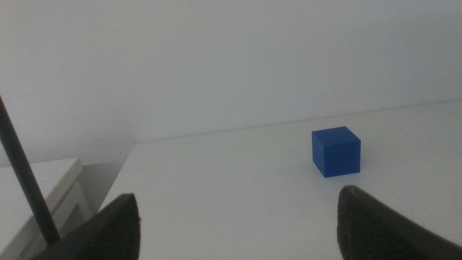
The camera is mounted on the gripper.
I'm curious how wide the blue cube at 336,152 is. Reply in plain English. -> Probably around 7 centimetres.
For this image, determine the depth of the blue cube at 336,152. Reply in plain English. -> Somewhere near 42 centimetres.
